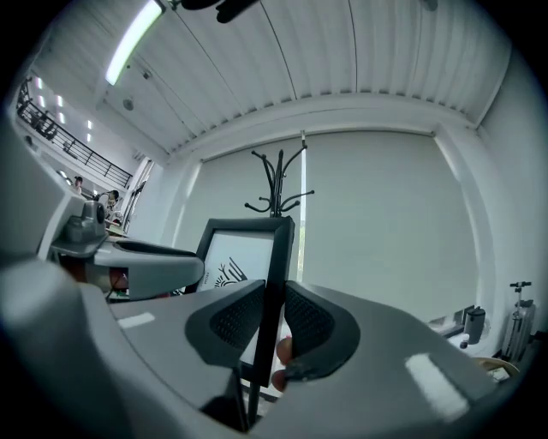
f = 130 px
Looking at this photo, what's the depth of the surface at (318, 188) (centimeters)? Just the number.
106.2

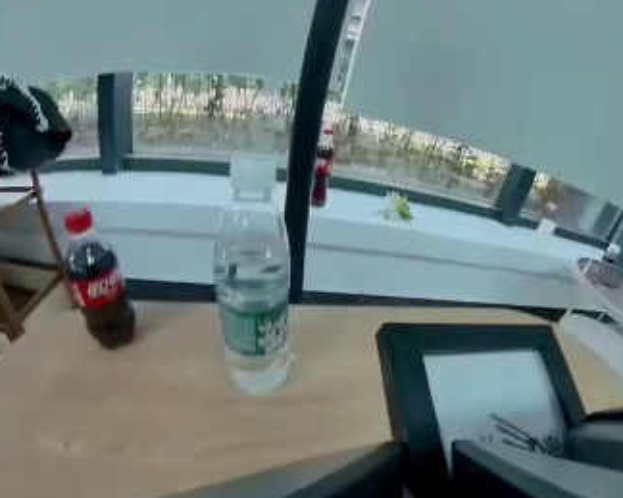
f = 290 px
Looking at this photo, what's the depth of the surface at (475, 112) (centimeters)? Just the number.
86.1

